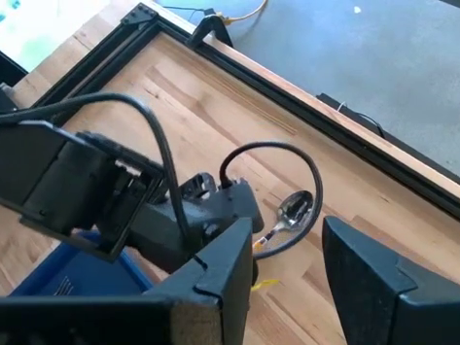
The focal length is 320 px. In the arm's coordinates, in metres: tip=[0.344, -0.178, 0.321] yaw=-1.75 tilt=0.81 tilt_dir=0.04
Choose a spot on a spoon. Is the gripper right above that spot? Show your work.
Spoon: at (292, 212)
Spot straight below the gripper: (327, 293)
Offset right in the picture ≈ -0.040 m
Offset up in the picture ≈ 0.109 m
Picture right, in the arm's axes = (cos(yaw), sin(yaw)) = (cos(-1.75), sin(-1.75)) = (-0.178, -0.984)
Picture up, in the arm's axes = (-sin(yaw), cos(yaw)) = (0.984, -0.178)
Move = offset right × picture right + offset up × picture up = -0.040 × (-0.178, -0.984) + 0.109 × (0.984, -0.178) = (0.114, 0.020) m
Target = tip + move = (0.344, -0.178) + (0.114, 0.020) = (0.458, -0.158) m
Length of the move = √(0.114² + 0.020²) = 0.116 m
Lined up (within 0.02 m)? 0.116 ≥ 0.02, so no
